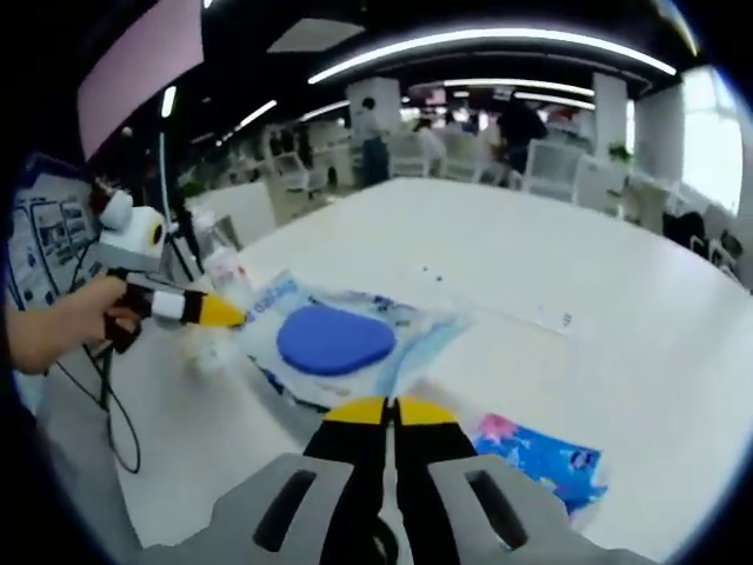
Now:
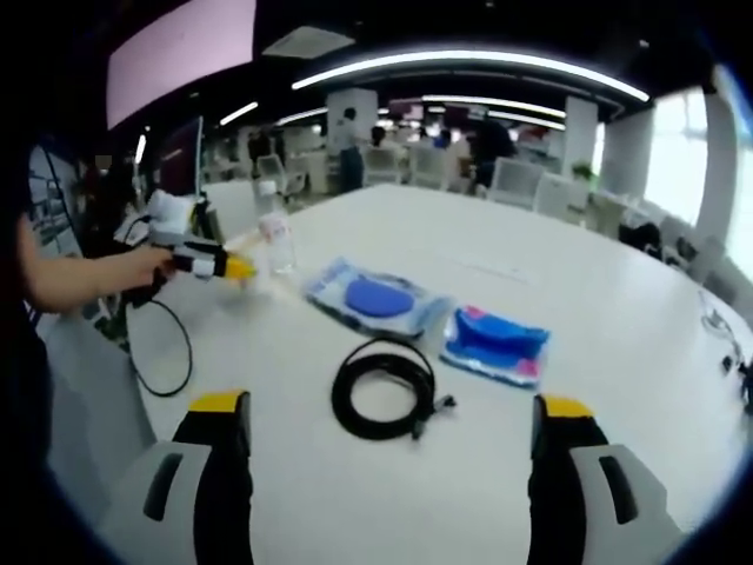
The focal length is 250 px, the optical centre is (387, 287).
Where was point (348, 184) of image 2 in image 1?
[373, 175]
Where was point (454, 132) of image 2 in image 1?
[482, 115]
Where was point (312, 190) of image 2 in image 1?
[338, 183]
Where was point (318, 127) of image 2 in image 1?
[342, 120]
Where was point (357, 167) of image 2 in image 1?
[381, 158]
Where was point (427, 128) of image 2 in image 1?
[454, 114]
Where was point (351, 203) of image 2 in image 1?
[354, 206]
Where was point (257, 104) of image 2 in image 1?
[275, 102]
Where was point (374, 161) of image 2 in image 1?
[400, 150]
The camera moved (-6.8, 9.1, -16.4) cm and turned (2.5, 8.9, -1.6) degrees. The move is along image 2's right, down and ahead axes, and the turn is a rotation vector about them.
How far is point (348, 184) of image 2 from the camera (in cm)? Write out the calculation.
Match in image 1: (373, 175)
Lens distortion: too large to triangulate
Depth by eye ~ 330.6 cm
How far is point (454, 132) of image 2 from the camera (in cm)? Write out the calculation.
Match in image 1: (482, 115)
Lens distortion: too large to triangulate
Depth by eye ~ 276.8 cm
